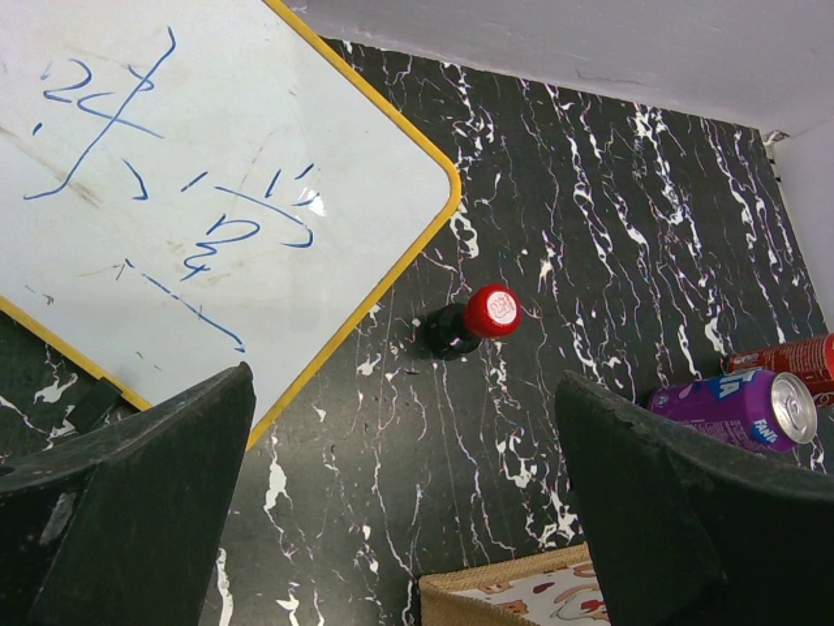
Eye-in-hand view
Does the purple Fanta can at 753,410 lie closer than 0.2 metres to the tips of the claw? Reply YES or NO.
NO.
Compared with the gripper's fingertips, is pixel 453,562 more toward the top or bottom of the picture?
Bottom.
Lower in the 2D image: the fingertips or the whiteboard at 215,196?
The fingertips.
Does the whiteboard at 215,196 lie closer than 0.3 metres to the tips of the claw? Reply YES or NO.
YES.
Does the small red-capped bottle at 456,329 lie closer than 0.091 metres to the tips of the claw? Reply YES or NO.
NO.
